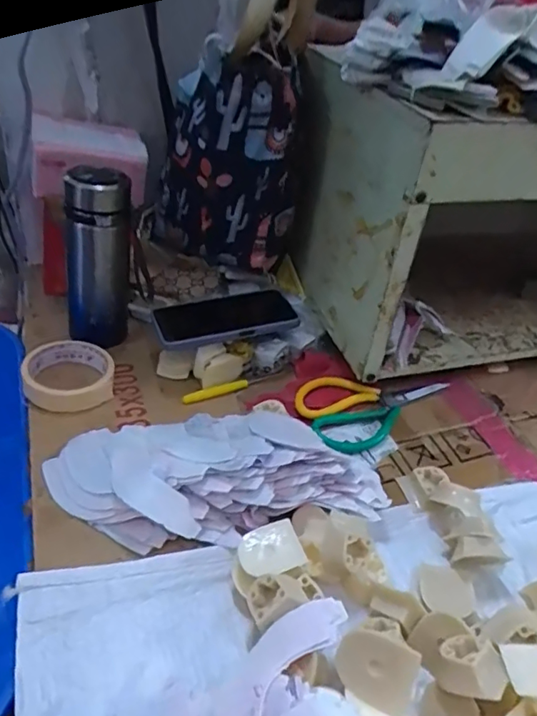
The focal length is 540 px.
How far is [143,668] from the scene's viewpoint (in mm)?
378

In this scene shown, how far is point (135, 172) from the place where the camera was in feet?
2.142

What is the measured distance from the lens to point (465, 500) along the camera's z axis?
0.492 meters

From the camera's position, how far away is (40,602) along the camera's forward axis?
399mm

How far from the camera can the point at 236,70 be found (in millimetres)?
527

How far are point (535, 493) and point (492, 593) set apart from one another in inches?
5.26

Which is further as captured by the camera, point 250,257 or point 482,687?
point 250,257

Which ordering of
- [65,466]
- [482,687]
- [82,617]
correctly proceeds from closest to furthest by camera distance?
[482,687]
[82,617]
[65,466]

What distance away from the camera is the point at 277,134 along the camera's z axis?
1.875ft

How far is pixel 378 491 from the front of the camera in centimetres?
48.4

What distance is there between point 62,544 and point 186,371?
23.8 centimetres

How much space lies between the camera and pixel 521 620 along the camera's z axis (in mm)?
389

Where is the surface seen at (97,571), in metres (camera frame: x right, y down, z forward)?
(-0.134, 0.167, 0.423)

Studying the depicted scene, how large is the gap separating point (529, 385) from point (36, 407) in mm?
585

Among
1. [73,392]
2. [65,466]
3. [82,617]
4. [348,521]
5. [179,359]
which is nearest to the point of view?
[82,617]

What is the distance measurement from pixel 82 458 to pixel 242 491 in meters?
0.153

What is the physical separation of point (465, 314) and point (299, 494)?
38.3 cm

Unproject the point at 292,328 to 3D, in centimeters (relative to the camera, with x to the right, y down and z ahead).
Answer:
(2.8, -3.5, 63.8)

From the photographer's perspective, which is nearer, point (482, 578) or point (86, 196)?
point (482, 578)

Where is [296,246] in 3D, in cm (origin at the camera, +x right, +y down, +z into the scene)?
(3.8, -14.9, 72.4)

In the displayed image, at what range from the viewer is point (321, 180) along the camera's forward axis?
653mm

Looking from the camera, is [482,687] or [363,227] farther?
[363,227]

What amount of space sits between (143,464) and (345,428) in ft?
0.753
